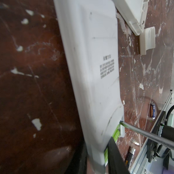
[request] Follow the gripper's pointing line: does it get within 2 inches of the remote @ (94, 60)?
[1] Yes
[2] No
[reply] 2
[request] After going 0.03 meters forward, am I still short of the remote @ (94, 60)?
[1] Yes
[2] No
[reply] 2
